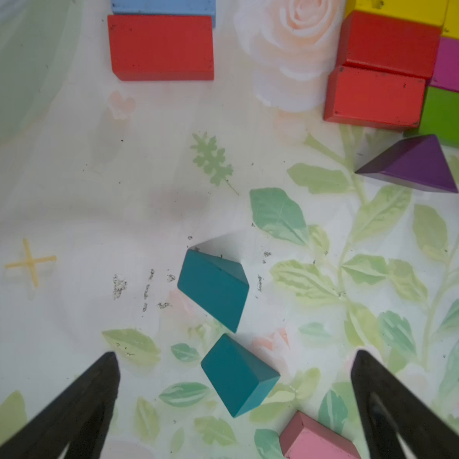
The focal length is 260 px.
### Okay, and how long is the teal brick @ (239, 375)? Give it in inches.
Approximately 2.0 in.

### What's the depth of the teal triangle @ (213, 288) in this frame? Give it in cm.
Approximately 16.5 cm.

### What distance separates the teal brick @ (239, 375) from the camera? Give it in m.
Approximately 0.181 m.

